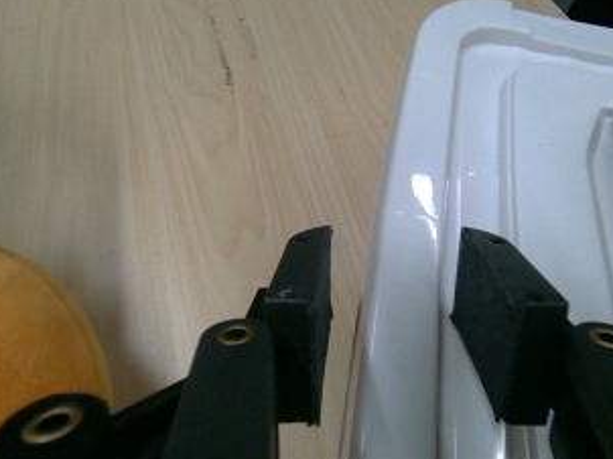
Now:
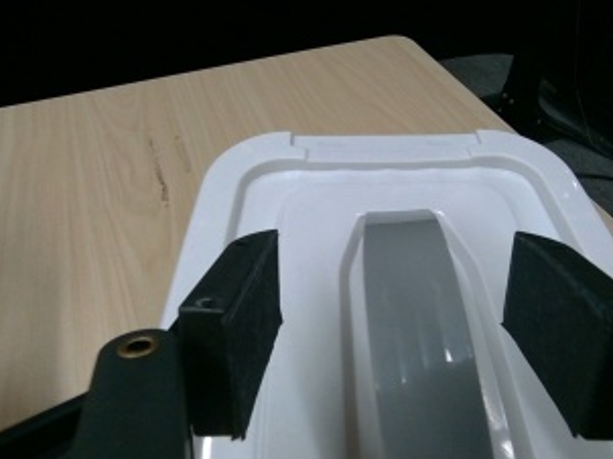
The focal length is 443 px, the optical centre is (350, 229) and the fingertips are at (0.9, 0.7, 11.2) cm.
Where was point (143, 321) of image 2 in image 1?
[209, 212]
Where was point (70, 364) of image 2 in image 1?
[133, 245]
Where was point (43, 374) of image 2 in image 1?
[106, 251]
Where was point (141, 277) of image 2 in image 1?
[206, 163]
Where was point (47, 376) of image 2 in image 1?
[110, 253]
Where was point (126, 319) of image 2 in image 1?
[191, 206]
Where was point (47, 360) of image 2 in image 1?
[109, 238]
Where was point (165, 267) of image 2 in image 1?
[232, 157]
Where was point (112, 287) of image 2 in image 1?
[175, 170]
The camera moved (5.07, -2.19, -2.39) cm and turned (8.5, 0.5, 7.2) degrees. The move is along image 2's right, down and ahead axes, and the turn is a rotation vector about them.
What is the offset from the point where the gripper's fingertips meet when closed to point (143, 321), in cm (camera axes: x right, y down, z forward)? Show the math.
Same point in image 1: (209, 212)
Lens distortion: small
Without the rotation = (209, 212) rotated by (-8.5, -0.5, -7.2) degrees = (207, 296)
Parallax in x = 207 - 143 = 64 px
Pixels from centre = 207 - 350 = -143 px
Depth = (focal length * move right - pixels from centre * move ahead) / parallax = (443 * 5.07 - (-143) * (-2.39)) / 64 = (2246.01 - 341.77) / 64 = 1904.24 / 64 = 29.8 cm
Right of the camera ~ -14.1 cm
Down from the camera ~ 6.3 cm
From the fingertips = (right, down, depth) - fingertips = (-14.1, 6.3, 29.8) - (0.9, 0.7, 11.2) = (-15.0, 5.6, 18.6) cm
Would closing now pinch that exact spot? no
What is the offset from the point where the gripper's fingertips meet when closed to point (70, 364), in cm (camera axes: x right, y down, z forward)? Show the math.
Same point in image 1: (133, 245)
Lens distortion: small
Without the rotation = (133, 245) rotated by (-8.5, -0.5, -7.2) degrees = (132, 340)
Parallax in x = 132 - 70 = 62 px
Pixels from centre = 132 - 350 = -218 px
Depth = (focal length * move right - pixels from centre * move ahead) / parallax = (443 * 5.07 - (-218) * (-2.39)) / 62 = (2246.01 - 521.02) / 62 = 1724.99 / 62 = 27.8 cm
Right of the camera ~ -17.8 cm
Down from the camera ~ 8.6 cm
From the fingertips = (right, down, depth) - fingertips = (-17.8, 8.6, 27.8) - (0.9, 0.7, 11.2) = (-18.7, 7.9, 16.6) cm
Would closing now pinch that exact spot? no
